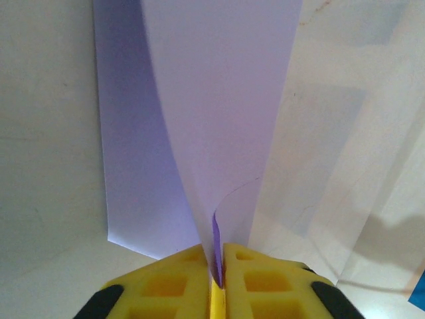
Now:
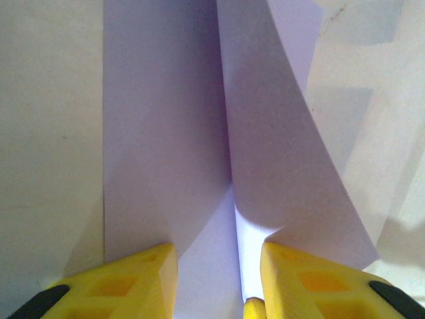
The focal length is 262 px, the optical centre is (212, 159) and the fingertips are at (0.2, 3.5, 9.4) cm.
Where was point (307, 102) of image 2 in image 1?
[286, 92]
